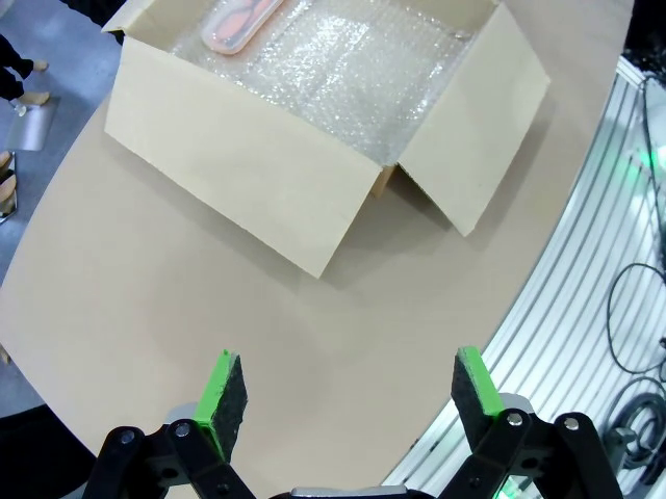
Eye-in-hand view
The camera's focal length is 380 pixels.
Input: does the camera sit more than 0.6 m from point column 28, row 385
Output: Yep
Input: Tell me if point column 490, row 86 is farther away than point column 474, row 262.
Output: Nope
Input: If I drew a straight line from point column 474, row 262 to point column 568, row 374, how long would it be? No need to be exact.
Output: 0.32 m
